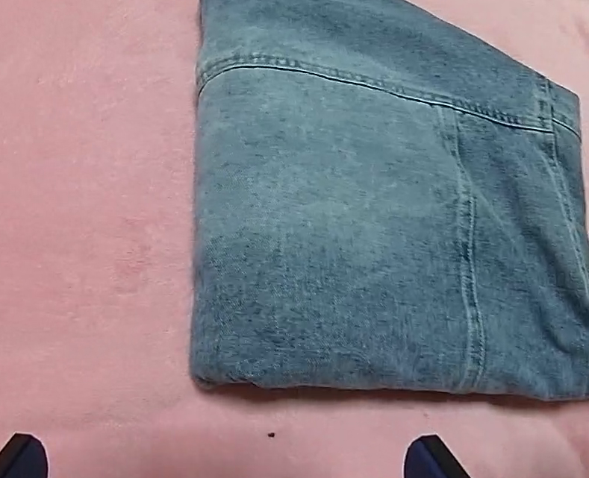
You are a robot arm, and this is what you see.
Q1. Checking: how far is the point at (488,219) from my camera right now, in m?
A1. 0.279 meters

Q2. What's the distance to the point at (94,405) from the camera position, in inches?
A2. 8.8 inches

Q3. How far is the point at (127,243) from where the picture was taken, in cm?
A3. 25.9 centimeters

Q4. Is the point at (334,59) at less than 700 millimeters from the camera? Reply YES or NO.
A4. YES

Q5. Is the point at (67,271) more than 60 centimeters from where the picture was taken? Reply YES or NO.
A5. NO

